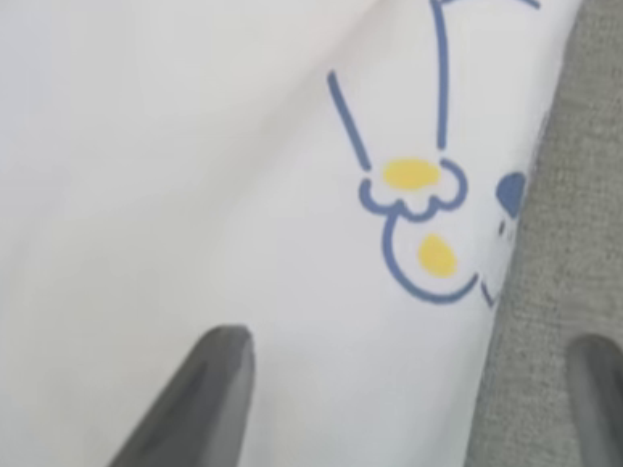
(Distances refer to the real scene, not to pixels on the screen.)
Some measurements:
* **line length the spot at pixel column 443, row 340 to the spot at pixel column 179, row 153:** 2.6 in.
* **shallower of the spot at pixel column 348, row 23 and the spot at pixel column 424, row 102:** The spot at pixel column 424, row 102.
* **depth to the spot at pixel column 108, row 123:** 6.7 in.
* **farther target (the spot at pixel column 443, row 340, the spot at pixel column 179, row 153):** The spot at pixel column 179, row 153.
